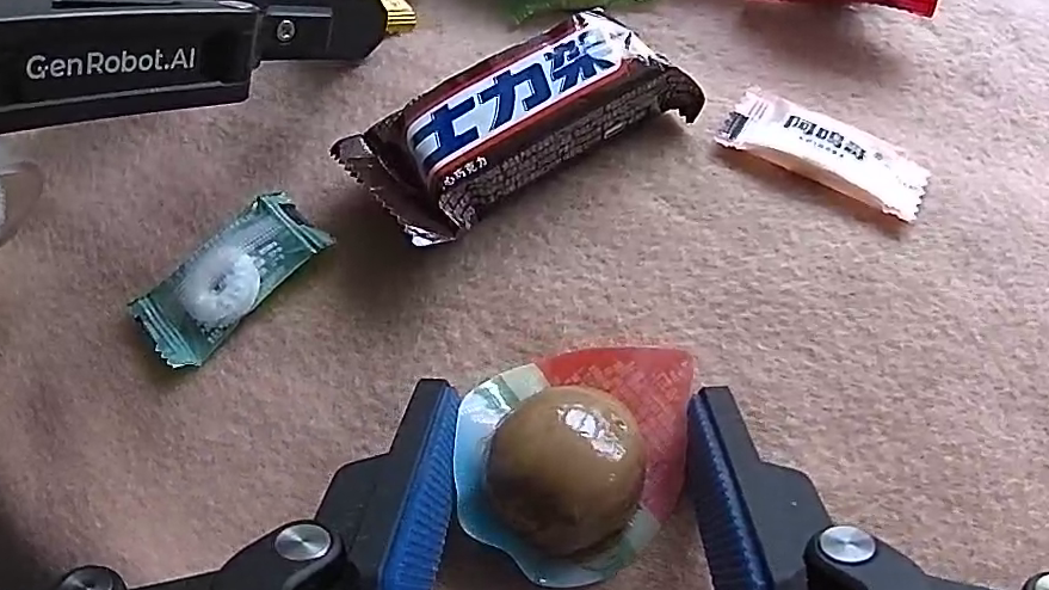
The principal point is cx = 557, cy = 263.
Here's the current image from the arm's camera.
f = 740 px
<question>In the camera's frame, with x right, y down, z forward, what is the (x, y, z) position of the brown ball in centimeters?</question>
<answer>[0.1, 3.6, 10.9]</answer>
